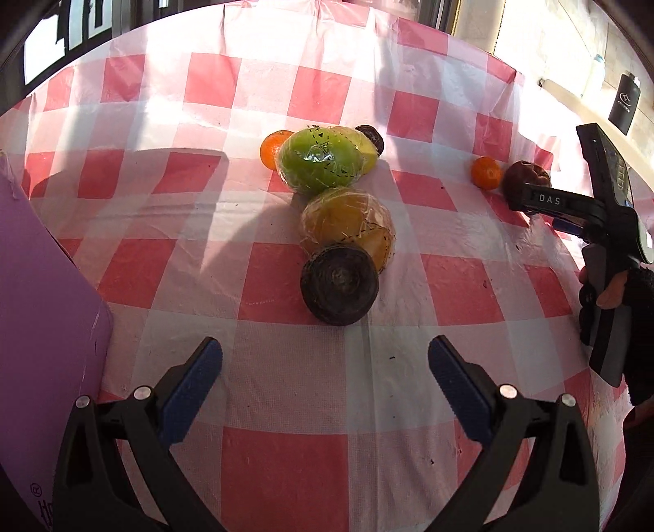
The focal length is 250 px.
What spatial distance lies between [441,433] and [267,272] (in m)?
0.13

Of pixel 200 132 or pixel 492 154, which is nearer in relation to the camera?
pixel 200 132

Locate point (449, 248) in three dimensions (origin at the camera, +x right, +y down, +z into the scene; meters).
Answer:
(0.094, -0.016, 0.176)

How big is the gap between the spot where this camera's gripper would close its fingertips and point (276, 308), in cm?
3.0

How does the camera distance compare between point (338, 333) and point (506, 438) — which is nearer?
point (506, 438)

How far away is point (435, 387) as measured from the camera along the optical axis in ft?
0.37

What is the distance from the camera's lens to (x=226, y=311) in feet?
0.42

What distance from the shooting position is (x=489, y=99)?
0.661 ft

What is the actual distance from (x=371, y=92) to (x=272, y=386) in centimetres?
26.4

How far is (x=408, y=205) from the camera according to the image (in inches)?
7.93

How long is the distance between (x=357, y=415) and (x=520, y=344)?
12.4 centimetres

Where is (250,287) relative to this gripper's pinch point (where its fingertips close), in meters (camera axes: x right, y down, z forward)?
(-0.043, -0.024, 0.008)

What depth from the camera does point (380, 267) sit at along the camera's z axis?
148 millimetres

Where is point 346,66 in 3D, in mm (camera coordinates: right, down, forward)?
(20, -195, 185)

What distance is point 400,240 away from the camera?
0.17 m

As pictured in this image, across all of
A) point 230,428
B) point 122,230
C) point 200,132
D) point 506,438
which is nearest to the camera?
point 506,438

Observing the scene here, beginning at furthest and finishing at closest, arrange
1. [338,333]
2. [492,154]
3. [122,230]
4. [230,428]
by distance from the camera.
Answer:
[492,154], [122,230], [338,333], [230,428]

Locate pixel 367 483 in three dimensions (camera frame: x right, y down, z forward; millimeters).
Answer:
(19, 96, 82)

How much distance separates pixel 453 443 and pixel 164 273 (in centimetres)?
19.3

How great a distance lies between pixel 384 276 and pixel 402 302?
0.02 m

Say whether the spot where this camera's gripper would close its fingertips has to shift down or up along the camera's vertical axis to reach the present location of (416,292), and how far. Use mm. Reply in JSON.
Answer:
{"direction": "up", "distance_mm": 21}

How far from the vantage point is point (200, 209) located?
0.573 feet

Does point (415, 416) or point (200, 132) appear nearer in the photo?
point (415, 416)

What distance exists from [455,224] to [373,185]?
0.263 ft

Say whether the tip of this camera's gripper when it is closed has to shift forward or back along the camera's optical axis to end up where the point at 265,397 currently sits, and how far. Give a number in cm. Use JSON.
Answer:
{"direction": "back", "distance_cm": 2.7}

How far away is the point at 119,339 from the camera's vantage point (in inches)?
4.17

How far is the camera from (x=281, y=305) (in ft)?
0.44
